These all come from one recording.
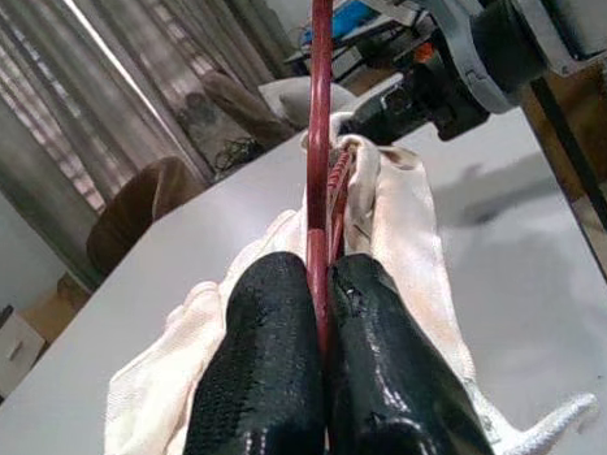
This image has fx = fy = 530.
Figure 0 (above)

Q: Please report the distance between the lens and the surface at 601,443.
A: 18.5 centimetres
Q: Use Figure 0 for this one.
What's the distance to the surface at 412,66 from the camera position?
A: 33.0 centimetres
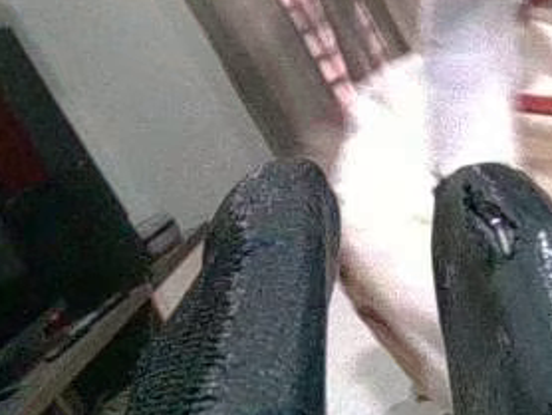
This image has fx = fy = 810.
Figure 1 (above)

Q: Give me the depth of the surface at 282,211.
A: 8.1 centimetres
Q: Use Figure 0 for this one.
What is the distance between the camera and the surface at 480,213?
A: 33.3 centimetres
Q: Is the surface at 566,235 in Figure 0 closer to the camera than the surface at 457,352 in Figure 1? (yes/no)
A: no
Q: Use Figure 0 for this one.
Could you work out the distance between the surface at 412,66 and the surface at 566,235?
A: 13.3 centimetres
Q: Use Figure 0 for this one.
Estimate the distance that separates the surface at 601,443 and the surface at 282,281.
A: 16.4 centimetres
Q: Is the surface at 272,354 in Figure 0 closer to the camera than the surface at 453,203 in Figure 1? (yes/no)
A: yes
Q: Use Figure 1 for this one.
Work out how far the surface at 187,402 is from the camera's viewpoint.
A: 6.3 centimetres
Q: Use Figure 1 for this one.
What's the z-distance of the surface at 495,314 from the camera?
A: 7.0 centimetres
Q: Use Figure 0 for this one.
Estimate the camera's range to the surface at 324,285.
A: 8.4 centimetres
